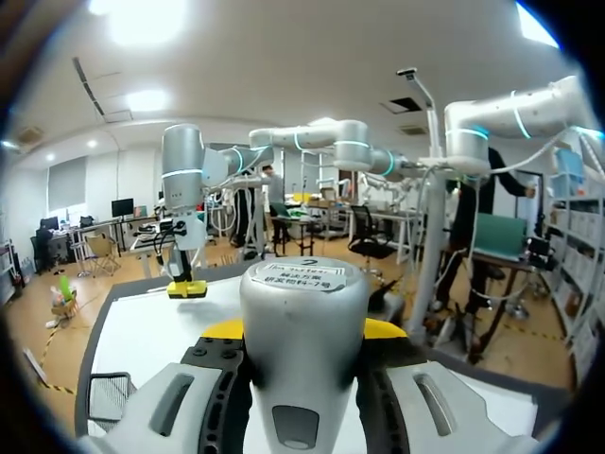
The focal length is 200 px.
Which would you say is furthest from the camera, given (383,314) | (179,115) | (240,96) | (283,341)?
(179,115)

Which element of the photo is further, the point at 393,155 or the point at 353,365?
the point at 393,155

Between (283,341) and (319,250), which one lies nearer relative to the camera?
(283,341)

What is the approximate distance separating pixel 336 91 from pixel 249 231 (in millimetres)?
2392

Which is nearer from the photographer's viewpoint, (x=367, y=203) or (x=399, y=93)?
(x=399, y=93)

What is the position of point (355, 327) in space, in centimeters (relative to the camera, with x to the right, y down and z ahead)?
(1.8, 3.5, 6.9)

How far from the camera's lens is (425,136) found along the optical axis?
12.091 ft

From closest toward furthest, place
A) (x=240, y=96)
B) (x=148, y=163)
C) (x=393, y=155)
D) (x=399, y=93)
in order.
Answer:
(x=393, y=155) < (x=399, y=93) < (x=240, y=96) < (x=148, y=163)

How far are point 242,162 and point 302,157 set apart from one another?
13.905 feet

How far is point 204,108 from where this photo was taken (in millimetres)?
2677

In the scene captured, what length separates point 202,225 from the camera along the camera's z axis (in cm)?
42.0

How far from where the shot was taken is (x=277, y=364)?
2.51 inches

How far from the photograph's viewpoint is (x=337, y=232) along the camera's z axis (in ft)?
15.022

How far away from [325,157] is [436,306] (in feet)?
15.792

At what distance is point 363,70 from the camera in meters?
1.789

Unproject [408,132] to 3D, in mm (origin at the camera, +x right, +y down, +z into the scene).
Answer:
(2328, -2326, 3748)

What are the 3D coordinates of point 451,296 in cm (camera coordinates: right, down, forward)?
(166.3, 72.1, 179.6)

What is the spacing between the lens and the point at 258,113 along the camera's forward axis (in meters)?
3.233

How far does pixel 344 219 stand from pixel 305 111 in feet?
8.940

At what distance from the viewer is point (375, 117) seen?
10.672 feet

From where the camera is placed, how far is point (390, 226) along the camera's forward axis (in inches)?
140.71

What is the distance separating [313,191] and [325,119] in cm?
214.6

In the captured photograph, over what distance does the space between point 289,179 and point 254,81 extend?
9.680 feet
